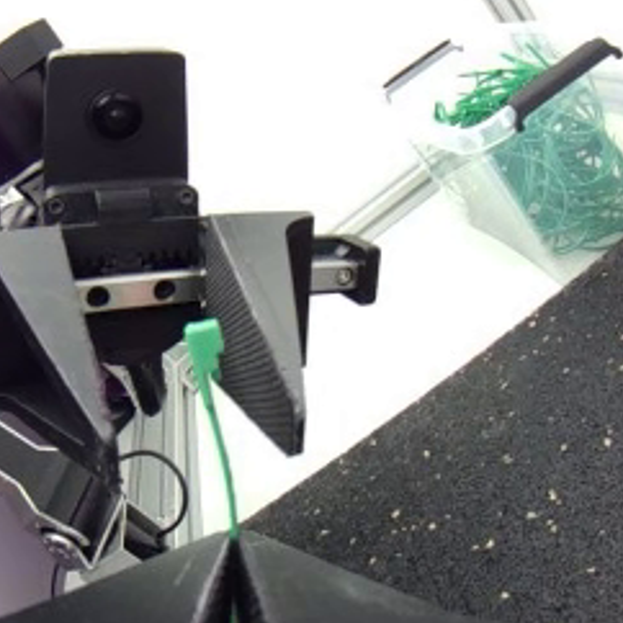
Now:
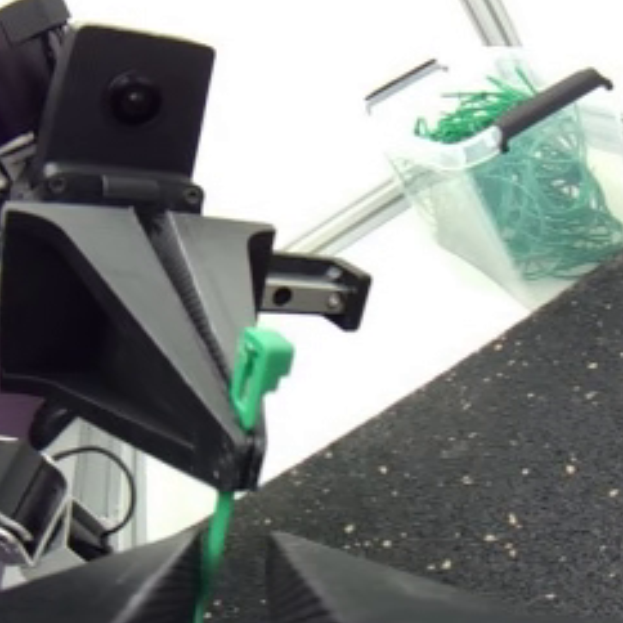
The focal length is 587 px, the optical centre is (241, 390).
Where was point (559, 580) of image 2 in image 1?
[600, 554]
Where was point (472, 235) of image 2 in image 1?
[500, 214]
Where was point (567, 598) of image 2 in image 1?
[607, 571]
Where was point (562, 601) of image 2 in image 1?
[602, 574]
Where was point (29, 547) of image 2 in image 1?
[87, 551]
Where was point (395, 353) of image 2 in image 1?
[436, 336]
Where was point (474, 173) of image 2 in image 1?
[495, 153]
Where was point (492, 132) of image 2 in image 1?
[507, 112]
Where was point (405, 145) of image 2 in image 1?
[426, 131]
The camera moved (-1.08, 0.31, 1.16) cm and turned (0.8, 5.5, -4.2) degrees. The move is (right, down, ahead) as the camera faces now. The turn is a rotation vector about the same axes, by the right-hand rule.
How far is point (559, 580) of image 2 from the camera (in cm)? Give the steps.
Same point in image 1: (600, 554)
Lens distortion: too large to triangulate
Estimated depth ≈ 28.2 cm
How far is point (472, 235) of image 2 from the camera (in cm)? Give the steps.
Same point in image 1: (500, 214)
Lens distortion: too large to triangulate
Estimated depth ≈ 48.9 cm
